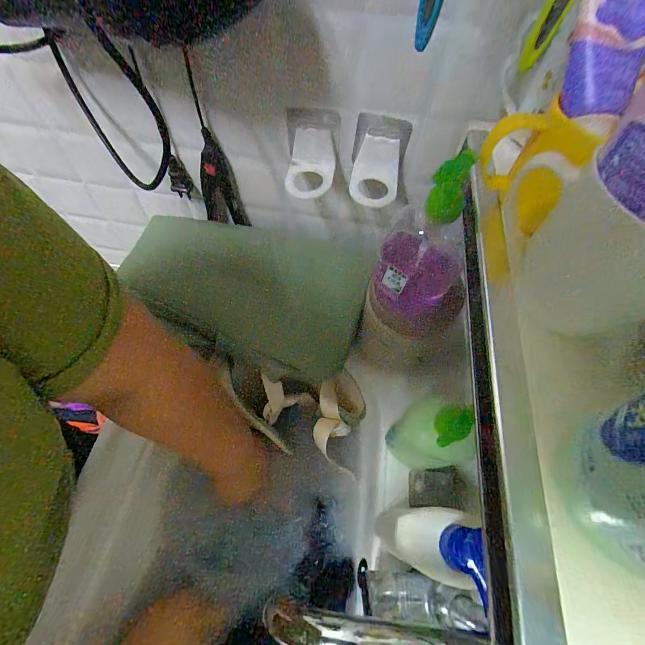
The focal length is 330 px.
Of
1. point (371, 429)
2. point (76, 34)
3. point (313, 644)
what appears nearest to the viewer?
point (313, 644)

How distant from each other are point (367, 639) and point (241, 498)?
313 mm

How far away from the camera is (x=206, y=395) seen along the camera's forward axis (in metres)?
0.443

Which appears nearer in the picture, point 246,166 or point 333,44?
point 333,44

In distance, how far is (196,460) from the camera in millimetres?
442

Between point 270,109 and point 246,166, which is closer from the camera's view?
point 270,109

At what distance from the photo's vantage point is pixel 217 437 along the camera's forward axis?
17.75 inches

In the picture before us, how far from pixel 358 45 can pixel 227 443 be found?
47.3cm

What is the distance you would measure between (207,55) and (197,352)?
1.024 feet

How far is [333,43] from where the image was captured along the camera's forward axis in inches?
12.14

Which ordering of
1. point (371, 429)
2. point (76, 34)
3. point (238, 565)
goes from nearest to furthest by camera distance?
point (76, 34), point (238, 565), point (371, 429)

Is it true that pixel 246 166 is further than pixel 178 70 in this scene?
Yes

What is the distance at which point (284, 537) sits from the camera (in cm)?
43.7

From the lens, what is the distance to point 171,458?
16.94 inches

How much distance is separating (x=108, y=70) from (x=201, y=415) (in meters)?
0.395

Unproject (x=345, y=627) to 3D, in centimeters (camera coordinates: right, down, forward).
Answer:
(1.2, 16.0, 17.5)

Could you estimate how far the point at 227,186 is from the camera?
0.440m

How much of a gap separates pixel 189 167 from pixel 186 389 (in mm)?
286

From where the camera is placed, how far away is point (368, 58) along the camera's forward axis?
33.6 cm

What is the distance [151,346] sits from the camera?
41.2 centimetres

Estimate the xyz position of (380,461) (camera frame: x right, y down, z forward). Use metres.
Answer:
(0.083, 0.197, 0.471)

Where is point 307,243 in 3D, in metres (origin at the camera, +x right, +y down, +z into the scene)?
(-0.019, -0.103, 0.435)

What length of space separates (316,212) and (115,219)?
1.071 feet
